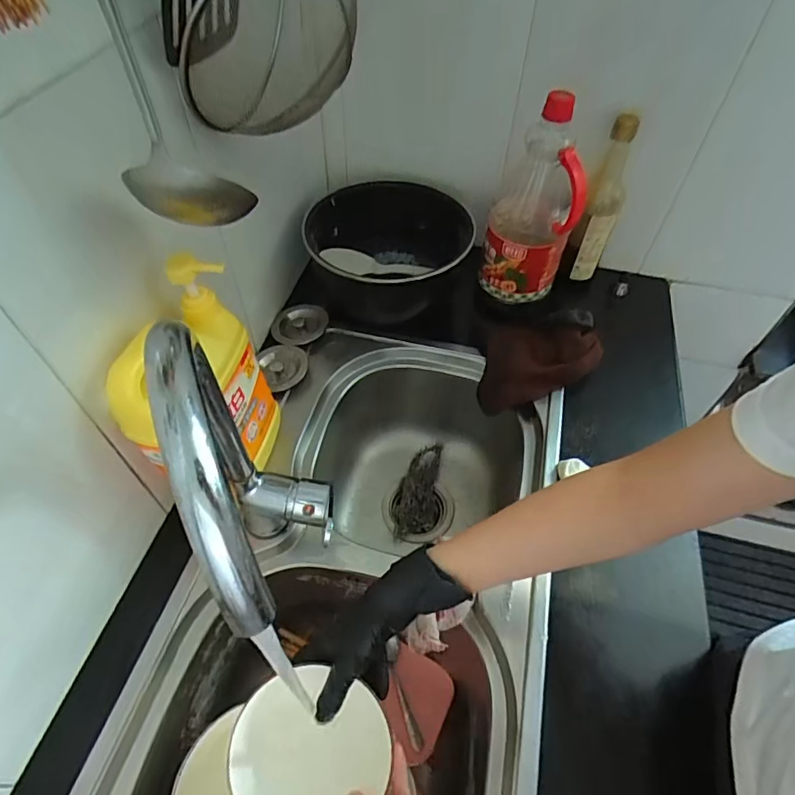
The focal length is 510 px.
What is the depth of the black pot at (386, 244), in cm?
74.2
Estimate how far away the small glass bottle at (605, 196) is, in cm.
71.2
